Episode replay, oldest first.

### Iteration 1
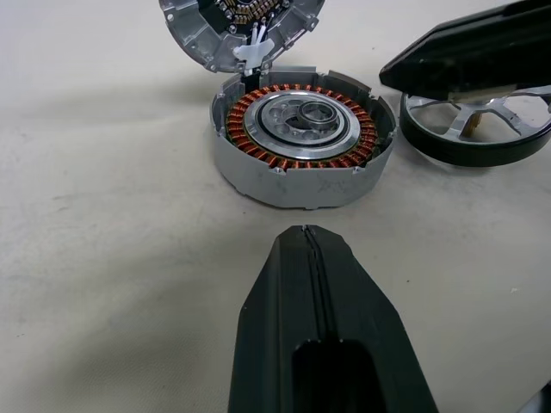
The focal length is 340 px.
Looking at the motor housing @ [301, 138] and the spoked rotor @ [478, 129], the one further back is the spoked rotor.
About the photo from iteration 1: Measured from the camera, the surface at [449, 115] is 9 in away.

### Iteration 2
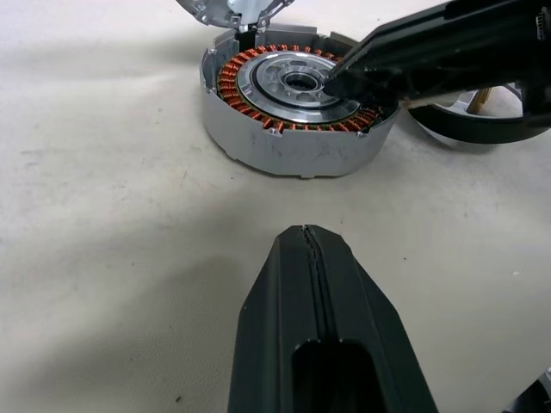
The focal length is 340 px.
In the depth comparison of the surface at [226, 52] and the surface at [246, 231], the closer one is the surface at [246, 231].
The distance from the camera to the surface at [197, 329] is 4 in.
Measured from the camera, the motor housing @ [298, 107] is 6 in away.
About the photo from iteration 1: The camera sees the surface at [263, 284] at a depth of 3 in.

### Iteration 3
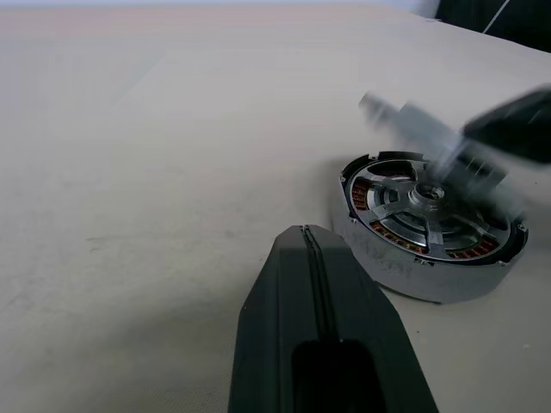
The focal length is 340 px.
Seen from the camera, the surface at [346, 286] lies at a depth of 3 in.
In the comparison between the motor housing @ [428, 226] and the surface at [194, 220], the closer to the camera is the motor housing @ [428, 226].
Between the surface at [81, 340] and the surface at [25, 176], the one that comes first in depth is the surface at [81, 340].
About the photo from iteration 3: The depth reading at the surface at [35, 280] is 6 in.
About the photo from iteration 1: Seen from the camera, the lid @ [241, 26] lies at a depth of 7 in.
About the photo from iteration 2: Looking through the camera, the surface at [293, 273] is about 3 in away.
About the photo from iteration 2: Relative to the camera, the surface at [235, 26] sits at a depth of 7 in.
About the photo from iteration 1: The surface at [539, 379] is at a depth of 5 in.
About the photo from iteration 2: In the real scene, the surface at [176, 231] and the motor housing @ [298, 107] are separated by 3 in, point to point.
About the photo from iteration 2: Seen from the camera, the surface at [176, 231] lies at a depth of 5 in.
